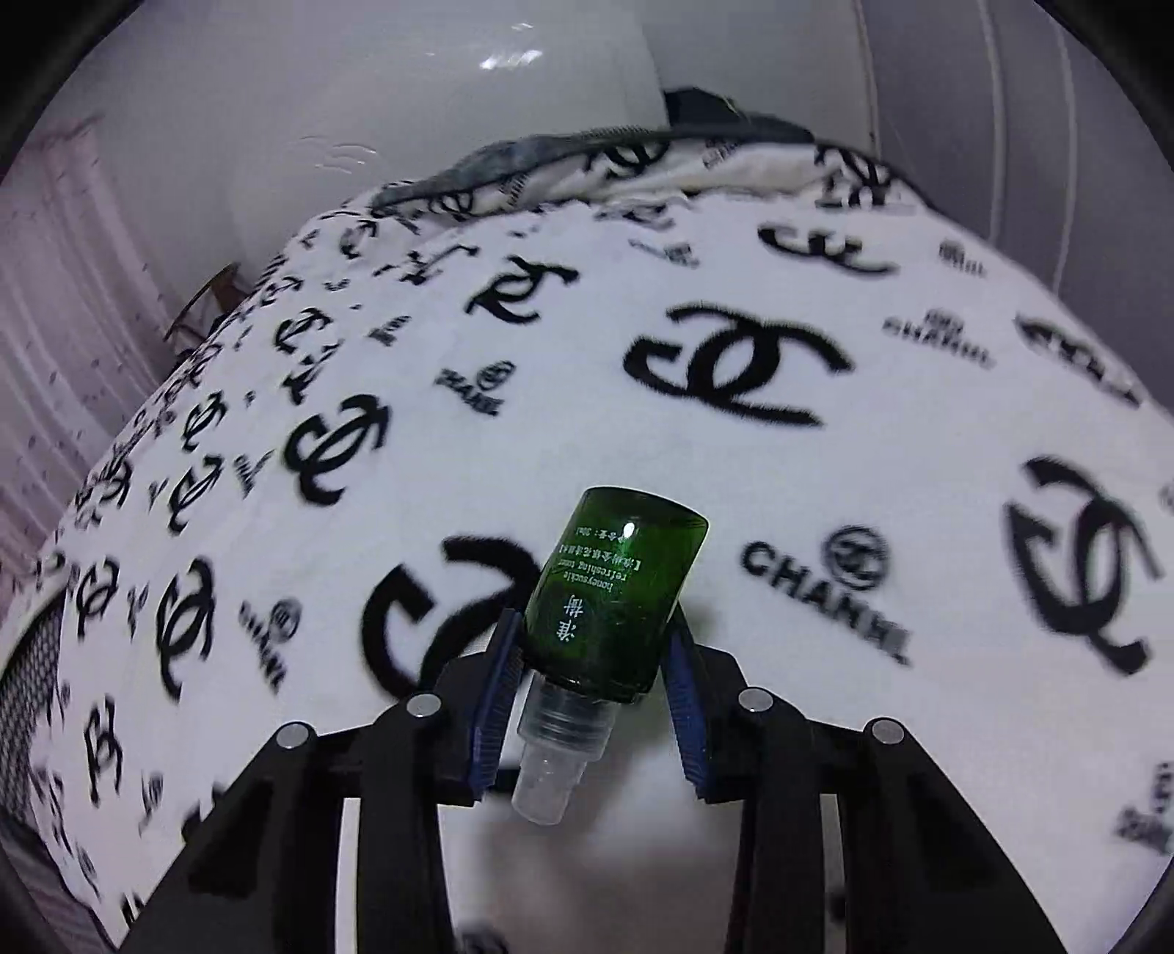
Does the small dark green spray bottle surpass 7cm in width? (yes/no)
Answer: no
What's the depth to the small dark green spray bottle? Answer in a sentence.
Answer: Seen from the camera, the small dark green spray bottle lies at a depth of 9.6cm.
